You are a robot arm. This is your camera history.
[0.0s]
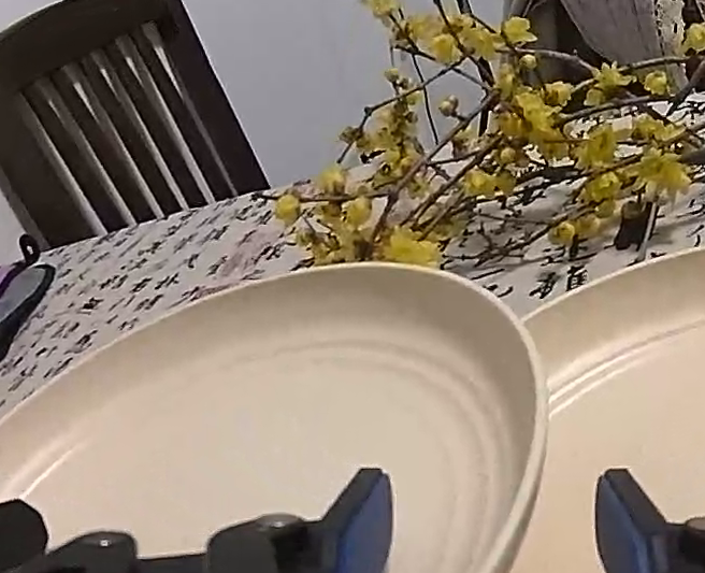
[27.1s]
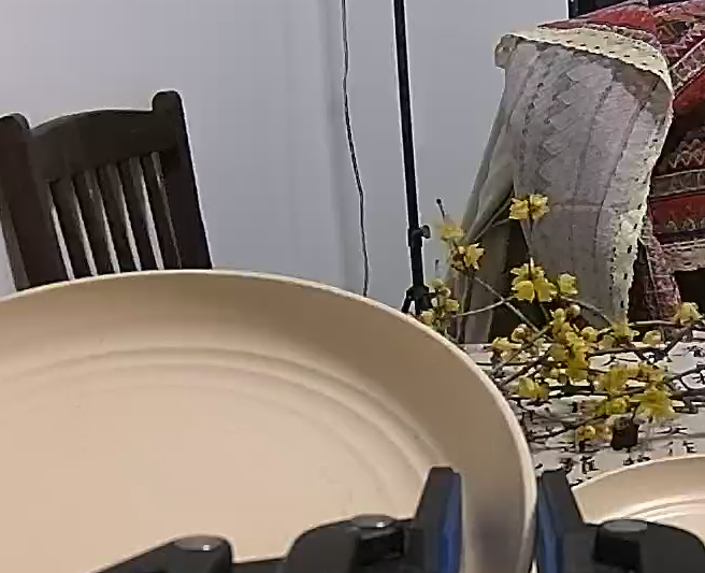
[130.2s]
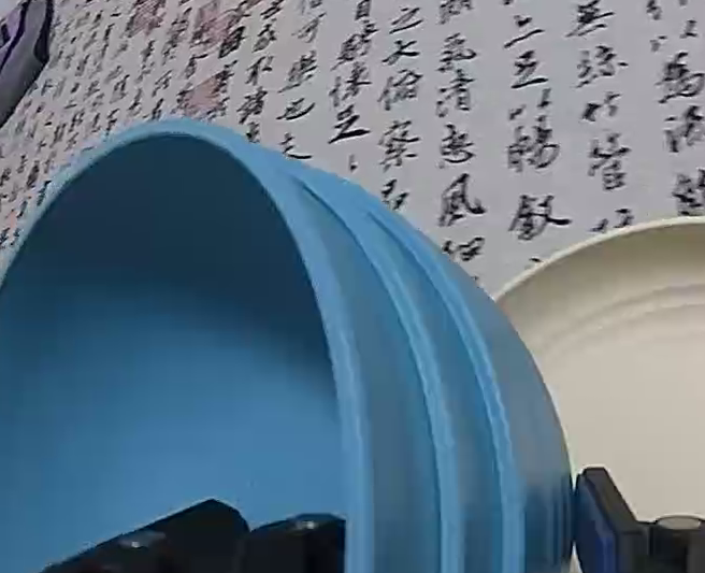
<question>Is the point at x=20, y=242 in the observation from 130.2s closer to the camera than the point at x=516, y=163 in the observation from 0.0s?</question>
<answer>Yes</answer>
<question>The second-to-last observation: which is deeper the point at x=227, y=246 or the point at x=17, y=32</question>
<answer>The point at x=227, y=246</answer>
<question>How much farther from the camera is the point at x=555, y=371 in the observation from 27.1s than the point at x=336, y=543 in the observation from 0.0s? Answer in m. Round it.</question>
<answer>0.37 m</answer>
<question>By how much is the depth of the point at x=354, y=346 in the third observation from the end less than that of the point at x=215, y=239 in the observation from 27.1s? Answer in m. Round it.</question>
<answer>1.18 m</answer>
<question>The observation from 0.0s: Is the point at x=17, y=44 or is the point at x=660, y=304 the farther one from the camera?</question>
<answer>The point at x=17, y=44</answer>
